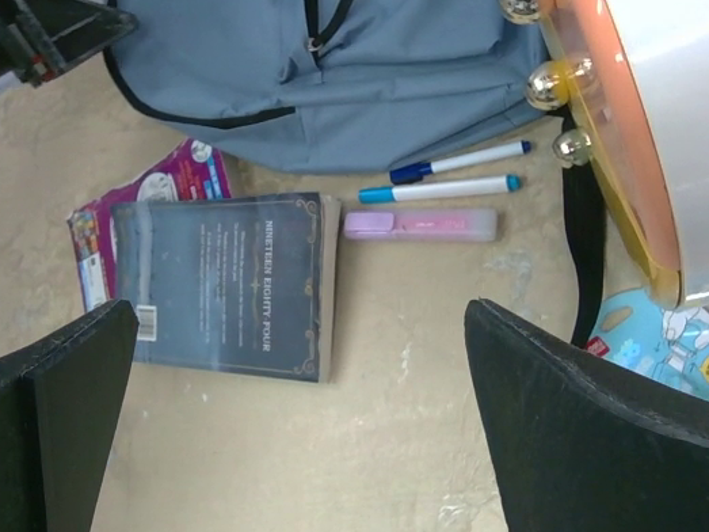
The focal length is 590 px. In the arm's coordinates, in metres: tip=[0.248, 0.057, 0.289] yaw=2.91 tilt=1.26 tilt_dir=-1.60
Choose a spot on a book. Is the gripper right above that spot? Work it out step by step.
Book: pixel (224, 262)
Going straight down, the gripper lands at: (535, 388)
Gap right in the picture ≈ -0.224 m
Gap up in the picture ≈ 0.109 m
Picture right, in the arm's axes = (cos(yaw), sin(yaw)) = (cos(2.91), sin(2.91)) = (-0.973, 0.230)
Picture up, in the arm's axes = (-sin(yaw), cos(yaw)) = (-0.230, -0.973)
Move = gap right × picture right + gap up × picture up = -0.224 × (-0.973, 0.230) + 0.109 × (-0.230, -0.973) = (0.193, -0.158) m
Goal = tip + move = (0.248, 0.057) + (0.193, -0.158) = (0.441, -0.101) m
Distance to move = √(0.193² + (-0.158)²) = 0.249 m
Lined up (within 0.02 m)? 0.249 ≥ 0.02, so no
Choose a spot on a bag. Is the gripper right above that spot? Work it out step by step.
Bag: pixel (324, 52)
Going straight down, the gripper lands at: (535, 388)
Gap right in the picture ≈ -0.109 m
Gap up in the picture ≈ 0.249 m
Picture right, in the arm's axes = (cos(yaw), sin(yaw)) = (cos(2.91), sin(2.91)) = (-0.973, 0.230)
Picture up, in the arm's axes = (-sin(yaw), cos(yaw)) = (-0.230, -0.973)
Move = gap right × picture right + gap up × picture up = -0.109 × (-0.973, 0.230) + 0.249 × (-0.230, -0.973) = (0.049, -0.267) m
Goal = tip + move = (0.248, 0.057) + (0.049, -0.267) = (0.297, -0.210) m
Distance to move = √(0.049² + (-0.267)²) = 0.271 m
Lined up (within 0.02 m)? 0.271 ≥ 0.02, so no
